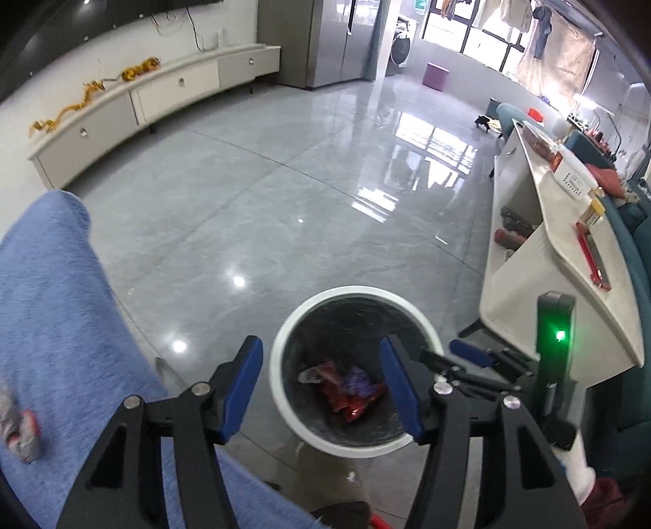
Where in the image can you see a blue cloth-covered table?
(53,325)

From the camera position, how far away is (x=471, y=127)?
1721 millimetres

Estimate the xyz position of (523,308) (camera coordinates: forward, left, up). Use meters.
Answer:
(0.423, -0.452, -0.079)

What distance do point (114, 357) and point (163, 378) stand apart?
0.506 metres

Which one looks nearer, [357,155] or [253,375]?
[253,375]

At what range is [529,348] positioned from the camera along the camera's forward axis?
452mm

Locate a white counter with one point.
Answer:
(549, 252)

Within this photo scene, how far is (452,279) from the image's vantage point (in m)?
0.729

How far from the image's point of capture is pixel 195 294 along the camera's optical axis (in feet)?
2.024

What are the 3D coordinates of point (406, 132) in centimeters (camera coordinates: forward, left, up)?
(130.4, -52.2, 87.7)

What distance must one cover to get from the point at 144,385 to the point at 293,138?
3.998 feet

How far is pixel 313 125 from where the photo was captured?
3.922 feet

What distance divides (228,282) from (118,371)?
564 mm

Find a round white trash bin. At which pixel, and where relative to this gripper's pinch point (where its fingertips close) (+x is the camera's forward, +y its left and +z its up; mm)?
[284, 337], offset (188, 49, -50)

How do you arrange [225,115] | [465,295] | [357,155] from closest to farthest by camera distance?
[465,295] → [357,155] → [225,115]

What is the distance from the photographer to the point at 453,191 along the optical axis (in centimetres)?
100.5

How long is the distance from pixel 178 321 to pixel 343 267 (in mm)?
482

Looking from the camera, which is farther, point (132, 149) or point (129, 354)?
point (132, 149)

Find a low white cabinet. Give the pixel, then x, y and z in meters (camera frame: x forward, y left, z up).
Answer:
(162, 94), at (0.912, 0.899, 1.012)

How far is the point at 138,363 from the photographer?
0.125m

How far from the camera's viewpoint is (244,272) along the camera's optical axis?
26.37 inches

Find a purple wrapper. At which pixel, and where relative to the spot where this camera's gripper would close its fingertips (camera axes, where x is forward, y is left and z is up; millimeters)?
(358, 380), offset (313, -70, -170)

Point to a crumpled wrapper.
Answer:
(18, 427)
